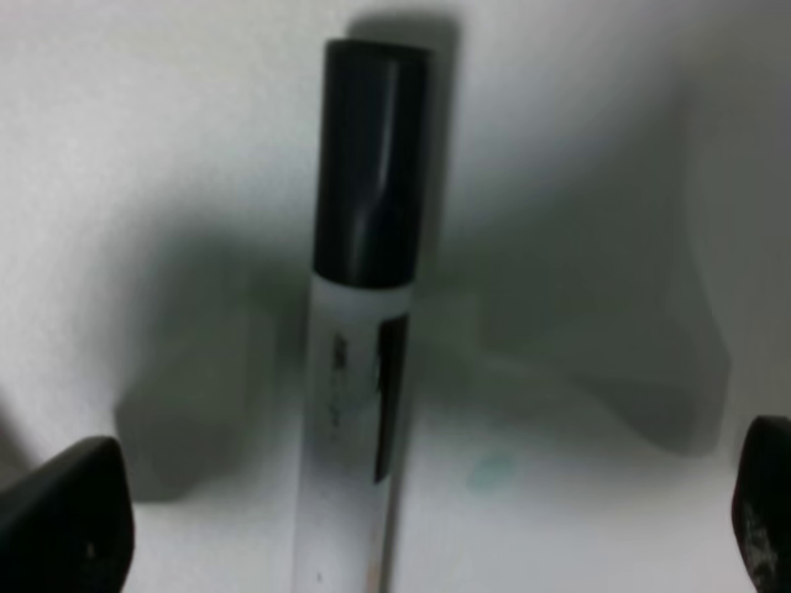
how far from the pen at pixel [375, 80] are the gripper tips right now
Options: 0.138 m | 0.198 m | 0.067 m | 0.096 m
0.067 m
